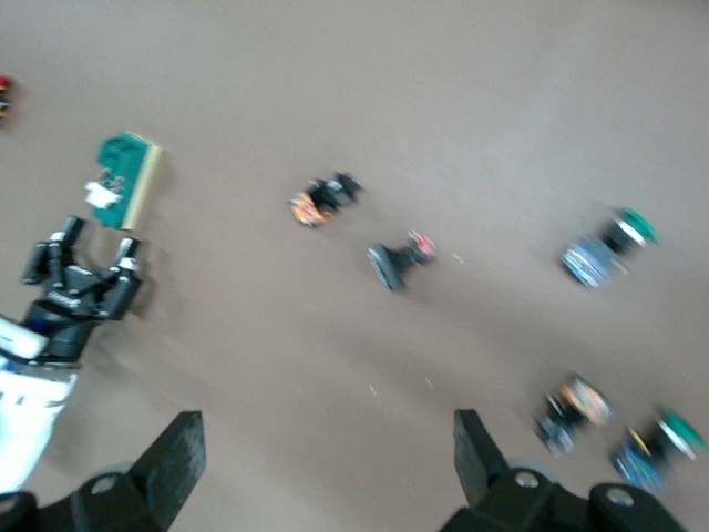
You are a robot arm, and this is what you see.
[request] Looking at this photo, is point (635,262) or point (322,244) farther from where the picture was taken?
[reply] point (322,244)
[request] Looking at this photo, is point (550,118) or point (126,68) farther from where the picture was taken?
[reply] point (126,68)
